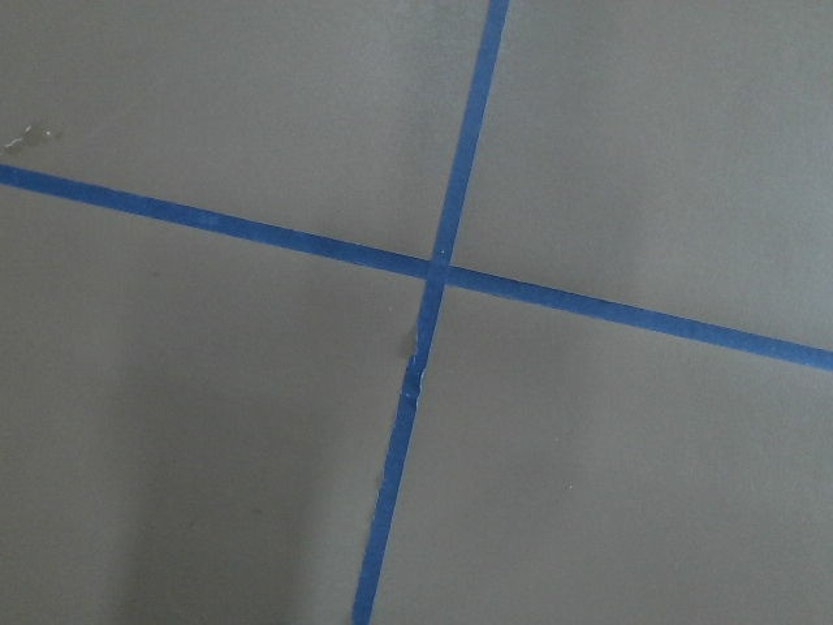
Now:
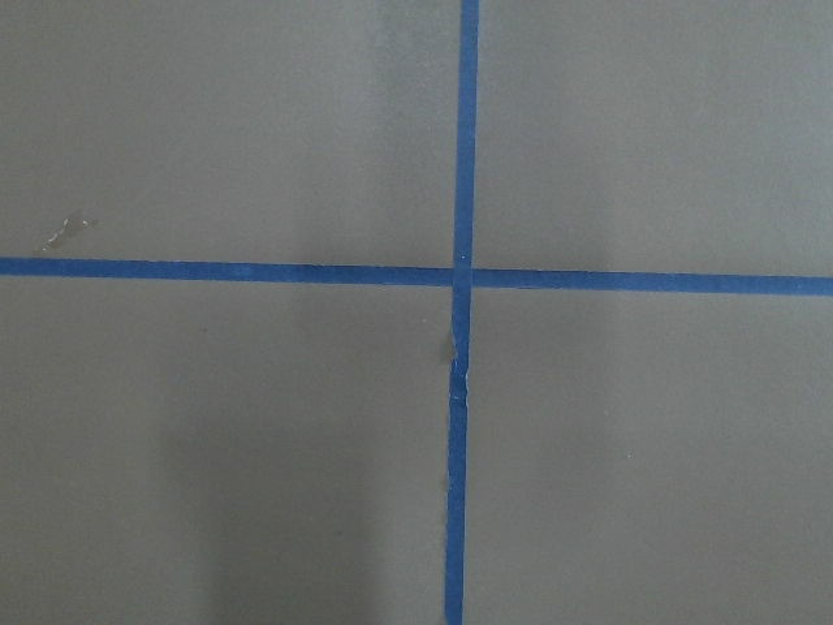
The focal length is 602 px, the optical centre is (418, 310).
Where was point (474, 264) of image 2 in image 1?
[452, 262]
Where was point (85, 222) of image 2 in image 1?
[48, 133]
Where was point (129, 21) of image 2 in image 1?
out of view
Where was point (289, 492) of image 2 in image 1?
[214, 461]
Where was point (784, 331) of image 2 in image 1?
[748, 390]
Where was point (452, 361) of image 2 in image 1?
[410, 356]
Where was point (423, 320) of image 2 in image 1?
[389, 309]
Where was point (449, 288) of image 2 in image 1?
[422, 281]
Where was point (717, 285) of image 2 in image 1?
[693, 332]
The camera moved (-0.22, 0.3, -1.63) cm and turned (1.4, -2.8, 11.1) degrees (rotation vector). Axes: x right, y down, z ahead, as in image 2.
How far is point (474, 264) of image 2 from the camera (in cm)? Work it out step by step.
Same point in image 1: (452, 262)
Lens distortion: small
With the camera's turn undone = (452, 262) rotated by (-1.4, 2.8, -11.1) degrees = (473, 268)
Parallax in y = 268 - 264 = 4 px, too small to triangulate
Depth by eye ≈ 33.0 cm
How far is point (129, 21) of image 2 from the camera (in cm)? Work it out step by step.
Same point in image 1: out of view, so can't triangulate
Depth by eye ≈ 34.1 cm
